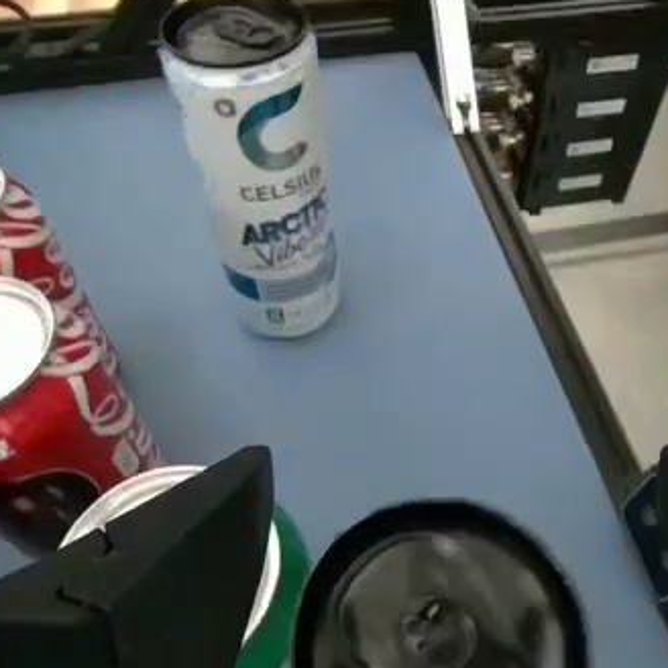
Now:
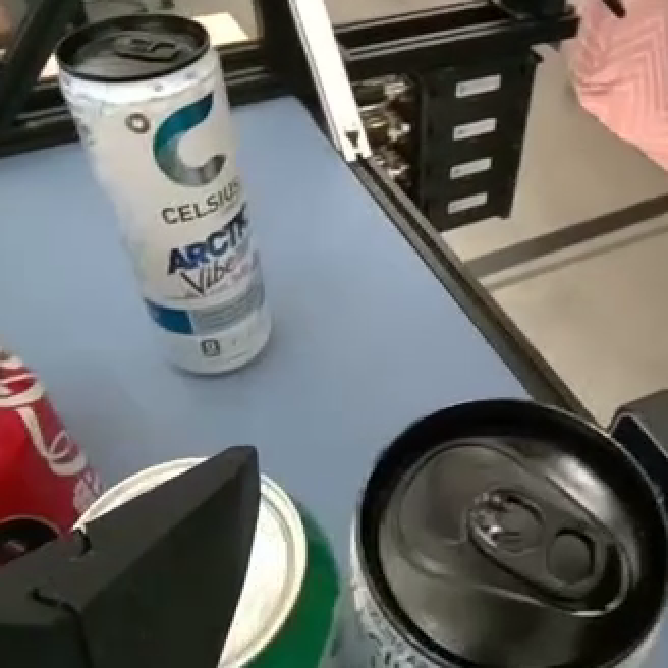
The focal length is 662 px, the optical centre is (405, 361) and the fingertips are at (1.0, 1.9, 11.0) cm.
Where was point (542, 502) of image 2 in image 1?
[474, 616]
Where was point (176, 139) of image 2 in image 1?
[260, 125]
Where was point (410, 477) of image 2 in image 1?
[362, 563]
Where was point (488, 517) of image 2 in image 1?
[419, 625]
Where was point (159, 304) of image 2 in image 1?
[232, 269]
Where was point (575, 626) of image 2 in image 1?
out of view
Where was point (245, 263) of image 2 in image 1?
[317, 243]
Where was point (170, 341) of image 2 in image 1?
[240, 301]
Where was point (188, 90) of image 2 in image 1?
[277, 80]
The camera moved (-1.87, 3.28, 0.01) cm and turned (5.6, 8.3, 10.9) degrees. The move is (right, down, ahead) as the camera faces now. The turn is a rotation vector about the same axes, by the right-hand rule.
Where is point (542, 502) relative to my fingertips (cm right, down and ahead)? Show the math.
Match in image 1: (474, 616)
Lens distortion: small
Corrected for the turn = (474, 616) rotated by (-5.6, -8.3, -10.9) degrees = (434, 681)
Parallax in y = 681 - 502 = 179 px
Pixels from centre = 681 - 361 = 320 px
Depth = (focal length · move down - pixels from centre · move ahead) / parallax = (662 · 3.28 - 320 · 0.01) / 179 = (2171.36 - 3.2) / 179 = 2168.16 / 179 = 12.1 cm
Right of the camera = (x - centre x) · depth / focal length = (542 - 405) · 12.1 / 662 = 2.5 cm
Down from the camera = (y - centre y) · depth / focal length = (502 - 361) · 12.1 / 662 = 2.6 cm
Offset = (right, down, depth) - fingertips = (2.5, 2.6, 12.1) - (1.0, 1.9, 11.0) = (1.5, 0.7, 1.1) cm
Would closing now pinch that exact spot? maybe
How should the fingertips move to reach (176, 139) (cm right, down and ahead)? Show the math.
Match in image 1: (260, 125)
Lens distortion: small
Corrected for the turn = (260, 125) rotated by (-5.6, -8.3, -10.9) degrees = (124, 227)
Parallax in y = 227 - 139 = 88 px
Pixels from centre = 227 - 361 = -134 px
Depth = (focal length · move down - pixels from centre · move ahead) / parallax = (662 · 3.28 - (-134) · 0.01) / 88 = (2171.36 - (-1.34)) / 88 = 2172.7 / 88 = 24.7 cm
Right of the camera = (x - centre x) · depth / focal length = (176 - 405) · 24.7 / 662 = -8.5 cm
Down from the camera = (y - centre y) · depth / focal length = (139 - 361) · 24.7 / 662 = -8.3 cm
Offset = (right, down, depth) - fingertips = (-8.5, -8.3, 24.7) - (1.0, 1.9, 11.0) = (-9.5, -10.2, 13.7) cm
Would closing now pinch that exact spot? no
